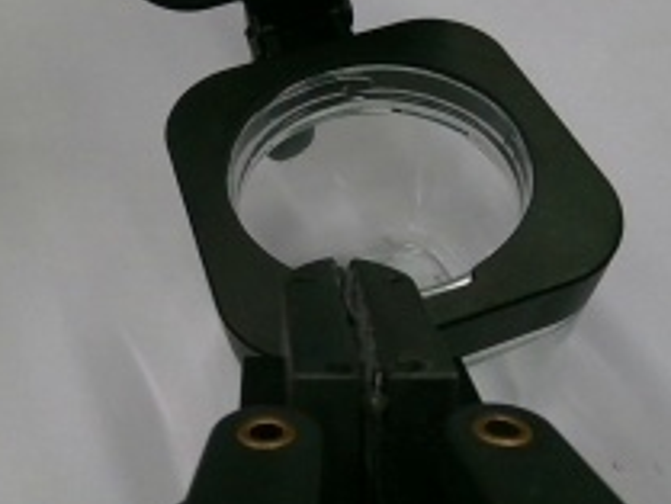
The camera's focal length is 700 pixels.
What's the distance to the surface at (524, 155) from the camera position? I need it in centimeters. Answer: approximately 13.3 cm
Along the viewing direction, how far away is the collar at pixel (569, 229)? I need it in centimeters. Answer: approximately 12.3 cm
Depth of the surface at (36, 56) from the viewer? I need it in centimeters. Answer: approximately 27.2 cm
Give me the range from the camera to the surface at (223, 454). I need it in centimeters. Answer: approximately 6.6 cm
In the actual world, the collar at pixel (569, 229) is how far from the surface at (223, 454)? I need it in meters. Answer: approximately 0.080 m
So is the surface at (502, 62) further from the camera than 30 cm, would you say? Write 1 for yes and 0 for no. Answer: 0
